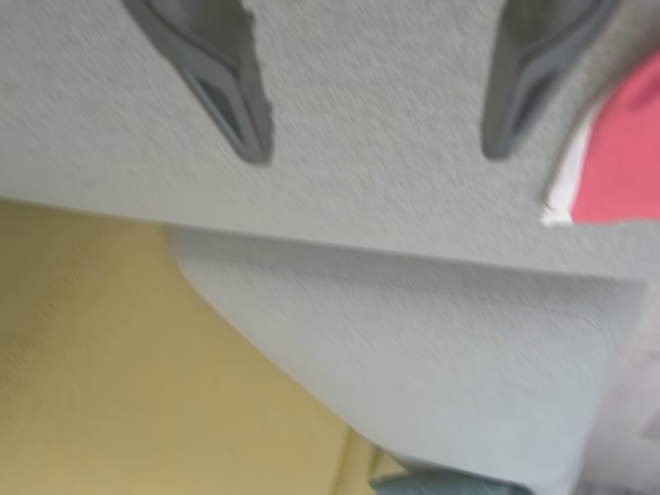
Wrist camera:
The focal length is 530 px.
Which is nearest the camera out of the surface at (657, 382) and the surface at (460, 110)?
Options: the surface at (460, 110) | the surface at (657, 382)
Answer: the surface at (460, 110)
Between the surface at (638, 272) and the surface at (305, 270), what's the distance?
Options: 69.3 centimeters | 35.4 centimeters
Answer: 35.4 centimeters
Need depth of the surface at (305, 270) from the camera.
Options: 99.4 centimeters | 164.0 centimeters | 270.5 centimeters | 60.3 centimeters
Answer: 60.3 centimeters
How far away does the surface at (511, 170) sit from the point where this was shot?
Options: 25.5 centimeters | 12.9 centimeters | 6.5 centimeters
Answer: 25.5 centimeters
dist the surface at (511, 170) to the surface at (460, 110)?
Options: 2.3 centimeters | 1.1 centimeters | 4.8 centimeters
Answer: 4.8 centimeters
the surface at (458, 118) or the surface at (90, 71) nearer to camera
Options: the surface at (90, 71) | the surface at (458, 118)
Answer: the surface at (458, 118)
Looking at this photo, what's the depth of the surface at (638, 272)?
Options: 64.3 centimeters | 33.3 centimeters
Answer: 33.3 centimeters
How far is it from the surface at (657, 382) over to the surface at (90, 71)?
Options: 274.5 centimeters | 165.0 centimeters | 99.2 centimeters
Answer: 165.0 centimeters
